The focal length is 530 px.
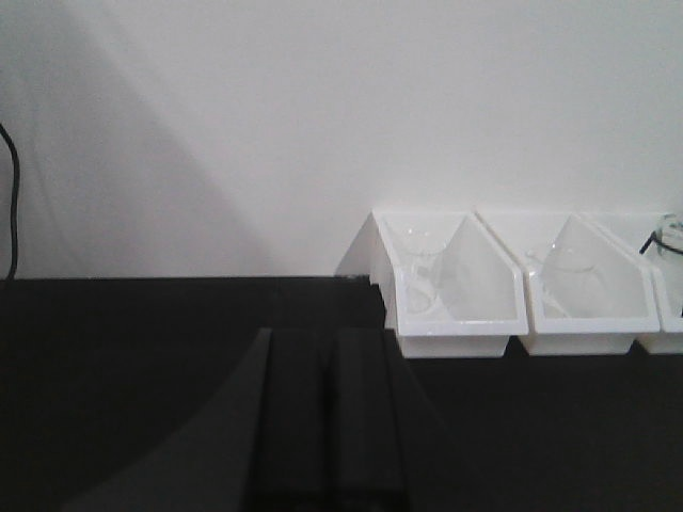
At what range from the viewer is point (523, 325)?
1.989 feet

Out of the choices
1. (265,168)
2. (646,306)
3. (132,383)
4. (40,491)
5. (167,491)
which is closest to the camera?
(167,491)

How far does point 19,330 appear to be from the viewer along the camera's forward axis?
26.00 inches

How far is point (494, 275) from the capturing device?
26.01 inches

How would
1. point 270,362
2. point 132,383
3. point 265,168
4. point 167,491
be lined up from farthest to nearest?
1. point 265,168
2. point 132,383
3. point 270,362
4. point 167,491

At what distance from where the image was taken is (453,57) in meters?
0.691

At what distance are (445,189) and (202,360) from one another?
41.1 centimetres

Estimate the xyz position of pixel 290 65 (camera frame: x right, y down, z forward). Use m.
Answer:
(-0.050, -0.214, 0.676)

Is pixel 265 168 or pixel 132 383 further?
pixel 265 168

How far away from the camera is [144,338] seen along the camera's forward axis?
0.656 metres

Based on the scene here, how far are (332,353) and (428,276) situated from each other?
26.69 inches

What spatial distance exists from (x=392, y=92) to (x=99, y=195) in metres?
0.420

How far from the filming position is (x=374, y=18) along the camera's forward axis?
0.663 metres

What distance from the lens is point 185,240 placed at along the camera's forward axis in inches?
30.12

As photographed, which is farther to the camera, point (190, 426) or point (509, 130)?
point (509, 130)

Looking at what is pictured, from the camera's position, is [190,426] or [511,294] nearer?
[190,426]

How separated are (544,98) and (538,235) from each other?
0.668 feet

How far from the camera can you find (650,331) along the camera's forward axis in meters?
0.623

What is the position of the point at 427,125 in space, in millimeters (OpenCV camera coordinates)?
(134, -148, 727)

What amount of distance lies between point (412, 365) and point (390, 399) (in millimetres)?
558

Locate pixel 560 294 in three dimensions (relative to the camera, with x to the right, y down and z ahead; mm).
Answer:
(329, 89, 757)

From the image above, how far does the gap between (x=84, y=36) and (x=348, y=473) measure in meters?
0.695

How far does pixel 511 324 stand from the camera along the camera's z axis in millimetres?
606
